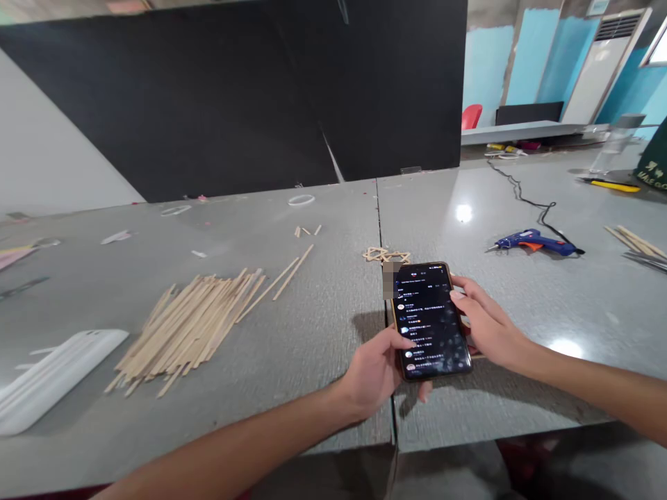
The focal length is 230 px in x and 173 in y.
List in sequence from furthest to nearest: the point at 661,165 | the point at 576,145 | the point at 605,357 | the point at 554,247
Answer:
the point at 576,145 > the point at 661,165 > the point at 554,247 > the point at 605,357

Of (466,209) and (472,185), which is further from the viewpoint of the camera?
(472,185)

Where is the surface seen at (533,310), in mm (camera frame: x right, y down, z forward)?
(288, 123, 262)

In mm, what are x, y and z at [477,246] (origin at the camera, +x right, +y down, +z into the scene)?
(289, -8, 402)

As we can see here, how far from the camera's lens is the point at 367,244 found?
0.52 m

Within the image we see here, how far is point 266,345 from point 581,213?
2.409 feet

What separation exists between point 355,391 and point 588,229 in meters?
0.58

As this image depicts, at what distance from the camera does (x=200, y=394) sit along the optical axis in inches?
14.37

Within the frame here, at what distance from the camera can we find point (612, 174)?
1.520 ft

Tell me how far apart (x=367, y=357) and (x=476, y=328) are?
0.372 ft

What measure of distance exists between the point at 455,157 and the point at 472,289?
0.78m

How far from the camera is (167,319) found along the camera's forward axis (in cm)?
49.0

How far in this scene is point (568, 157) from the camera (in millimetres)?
626

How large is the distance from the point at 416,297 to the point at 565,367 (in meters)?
0.17

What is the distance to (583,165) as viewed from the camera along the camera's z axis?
1.798 ft

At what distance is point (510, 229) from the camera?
41.1 centimetres

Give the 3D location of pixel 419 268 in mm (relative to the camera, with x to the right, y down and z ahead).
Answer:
(105, 32, 265)

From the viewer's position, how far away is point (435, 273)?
0.26 metres

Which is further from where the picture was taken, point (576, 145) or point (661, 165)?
point (576, 145)

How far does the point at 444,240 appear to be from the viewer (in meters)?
0.45

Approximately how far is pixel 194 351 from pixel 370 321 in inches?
10.22

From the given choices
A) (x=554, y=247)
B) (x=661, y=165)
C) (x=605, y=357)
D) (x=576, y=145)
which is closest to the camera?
(x=605, y=357)

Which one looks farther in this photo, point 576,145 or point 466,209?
point 576,145
